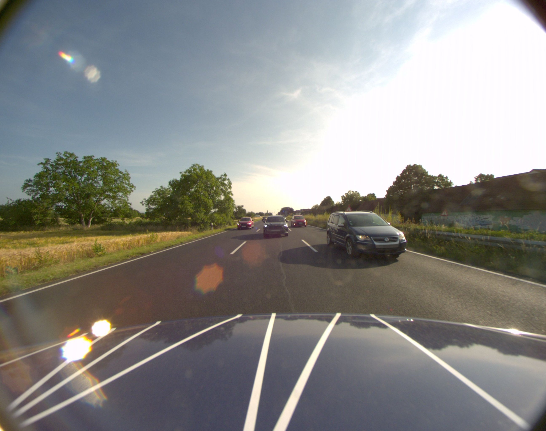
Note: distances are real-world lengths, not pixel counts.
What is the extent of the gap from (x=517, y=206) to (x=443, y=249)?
76.7ft

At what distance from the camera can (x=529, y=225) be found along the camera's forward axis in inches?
768

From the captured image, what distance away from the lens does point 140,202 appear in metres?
36.5

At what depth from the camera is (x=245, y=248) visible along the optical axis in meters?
9.96

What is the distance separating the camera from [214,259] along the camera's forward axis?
765 cm

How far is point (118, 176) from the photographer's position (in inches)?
1090

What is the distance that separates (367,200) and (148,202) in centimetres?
5831

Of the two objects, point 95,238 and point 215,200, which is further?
point 215,200

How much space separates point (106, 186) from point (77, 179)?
341cm

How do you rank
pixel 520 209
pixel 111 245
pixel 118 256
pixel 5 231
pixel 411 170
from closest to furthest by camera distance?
pixel 118 256 < pixel 111 245 < pixel 520 209 < pixel 5 231 < pixel 411 170

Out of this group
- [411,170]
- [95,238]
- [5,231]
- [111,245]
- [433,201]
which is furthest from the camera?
[411,170]

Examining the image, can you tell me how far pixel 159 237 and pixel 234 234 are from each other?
6067 mm

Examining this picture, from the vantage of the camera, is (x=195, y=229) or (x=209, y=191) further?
(x=209, y=191)

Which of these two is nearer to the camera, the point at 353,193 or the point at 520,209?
the point at 520,209

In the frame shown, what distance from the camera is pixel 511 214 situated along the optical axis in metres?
21.0

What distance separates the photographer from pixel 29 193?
24677 mm

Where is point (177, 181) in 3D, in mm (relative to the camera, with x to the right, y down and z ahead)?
(-13482, -5054, 26894)

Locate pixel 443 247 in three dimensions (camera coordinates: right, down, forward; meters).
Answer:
(6.64, 1.17, 7.50)

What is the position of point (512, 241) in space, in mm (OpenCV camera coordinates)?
(6832, 685, 5488)

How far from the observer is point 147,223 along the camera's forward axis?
1087 inches

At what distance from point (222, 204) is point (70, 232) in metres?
16.7

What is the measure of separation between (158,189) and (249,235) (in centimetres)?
3132

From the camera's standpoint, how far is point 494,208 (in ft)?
74.2
